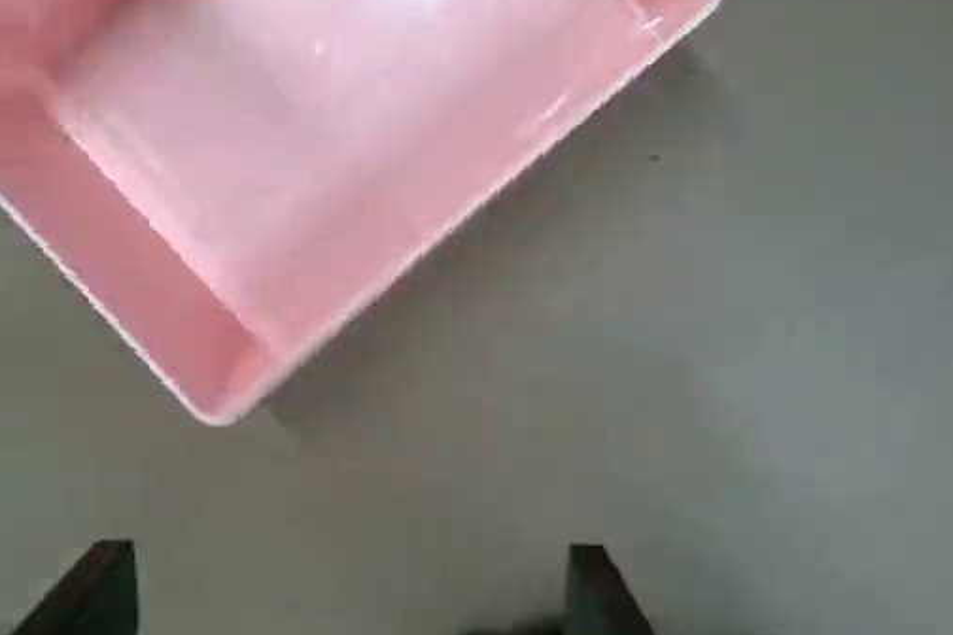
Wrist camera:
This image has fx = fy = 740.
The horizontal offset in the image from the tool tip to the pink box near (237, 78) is 88 mm to the left.
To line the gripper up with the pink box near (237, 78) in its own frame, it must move 154 mm up.
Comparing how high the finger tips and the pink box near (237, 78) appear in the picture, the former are lower.
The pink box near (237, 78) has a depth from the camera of 426 mm.
